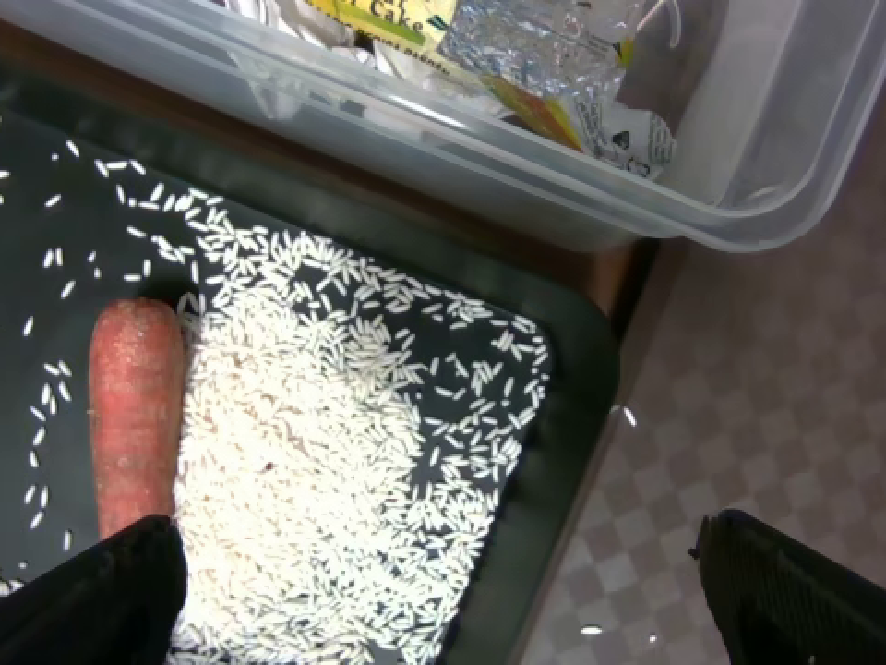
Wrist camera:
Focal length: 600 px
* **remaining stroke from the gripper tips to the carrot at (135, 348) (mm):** 89
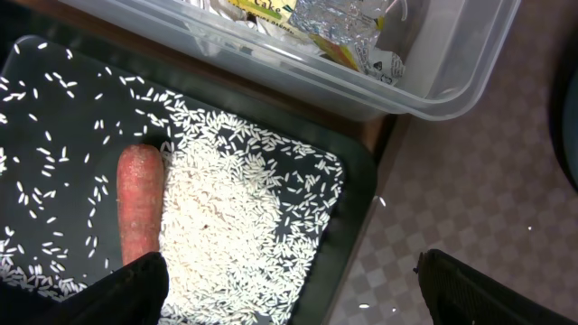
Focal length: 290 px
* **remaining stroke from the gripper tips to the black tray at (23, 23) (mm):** 147
